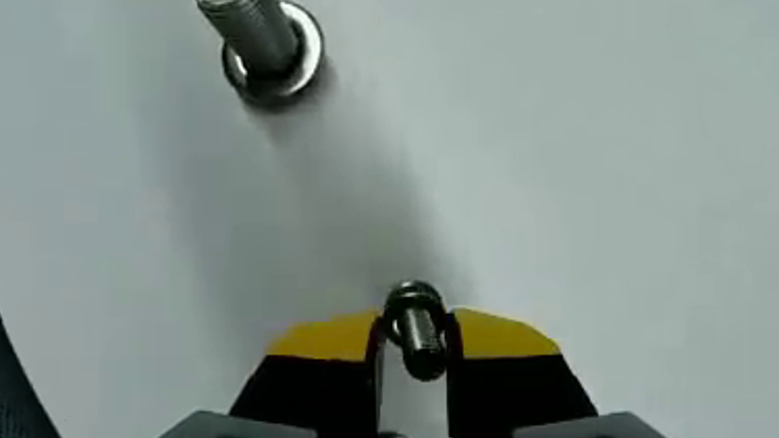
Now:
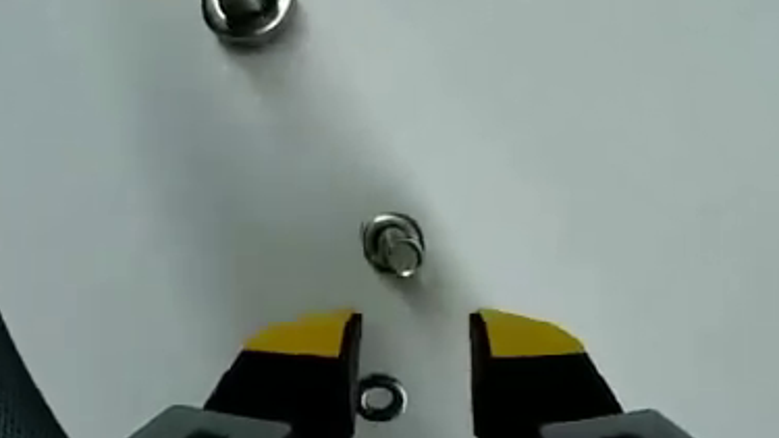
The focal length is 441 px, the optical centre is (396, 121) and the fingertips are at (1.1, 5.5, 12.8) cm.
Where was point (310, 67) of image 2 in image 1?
[337, 124]
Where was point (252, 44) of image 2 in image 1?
[275, 104]
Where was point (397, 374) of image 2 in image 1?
[406, 432]
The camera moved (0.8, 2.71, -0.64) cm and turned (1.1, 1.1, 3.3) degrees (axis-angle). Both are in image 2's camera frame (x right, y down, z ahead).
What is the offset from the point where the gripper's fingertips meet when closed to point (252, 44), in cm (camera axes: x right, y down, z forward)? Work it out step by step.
Same point in image 1: (275, 104)
Lens distortion: small
Corrected for the turn = (275, 104) rotated by (-1.1, -1.1, -3.3) degrees = (265, 120)
Parallax in y = 120 - 44 = 76 px
Pixels from centre = 120 - 121 = -1 px
Depth = (focal length · move down - pixels from centre · move ahead) / parallax = (441 · 2.71 - (-1) · (-0.64)) / 76 = (1195.11 - 0.64) / 76 = 1194.47 / 76 = 15.7 cm
Right of the camera ≈ -5.5 cm
Down from the camera ≈ -2.9 cm
From the fingertips = (right, down, depth) - fingertips = (-5.5, -2.9, 15.7) - (1.1, 5.5, 12.8) = (-6.6, -8.4, 2.9) cm
If I closed now, would that point be between the fingertips? no
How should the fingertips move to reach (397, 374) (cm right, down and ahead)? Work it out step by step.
Same point in image 1: (406, 432)
Lens distortion: too large to triangulate
Depth by eye ≈ 13.8 cm
Right of the camera ≈ 0.0 cm
Down from the camera ≈ 9.0 cm
From the fingertips = (right, down, depth) - fingertips = (0.0, 9.0, 13.8) - (1.1, 5.5, 12.8) = (-1.1, 3.5, 1.0) cm
If I closed now, would that point be between the fingertips? no
